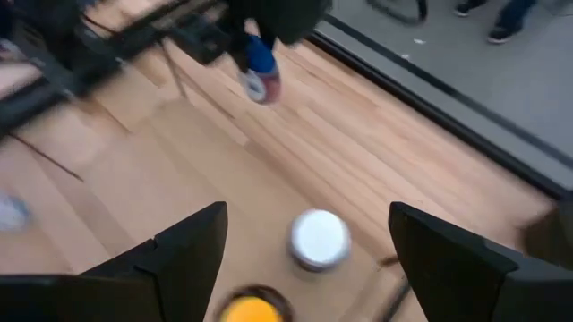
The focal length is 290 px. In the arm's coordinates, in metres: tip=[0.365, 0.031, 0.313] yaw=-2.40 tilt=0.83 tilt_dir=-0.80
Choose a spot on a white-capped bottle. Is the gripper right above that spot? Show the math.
White-capped bottle: at (320, 238)
Spot straight below the gripper: (300, 283)
Gap right in the image ~ 0.016 m
Gap up in the image ~ 0.028 m
Image right, in the arm's axes = (cos(yaw), sin(yaw)) = (cos(-2.40), sin(-2.40)) = (-0.737, -0.675)
Image up, in the arm's axes = (-sin(yaw), cos(yaw)) = (0.675, -0.737)
Move = gap right * image right + gap up * image up = 0.016 * (-0.737, -0.675) + 0.028 * (0.675, -0.737) = (0.007, -0.031) m
Target = tip + move = (0.365, 0.031) + (0.007, -0.031) = (0.372, 0.000) m
Distance to move = sqrt(0.007**2 + (-0.031)**2) = 0.032 m
Lined up (within 0.02 m)? 0.032 >= 0.02, so no
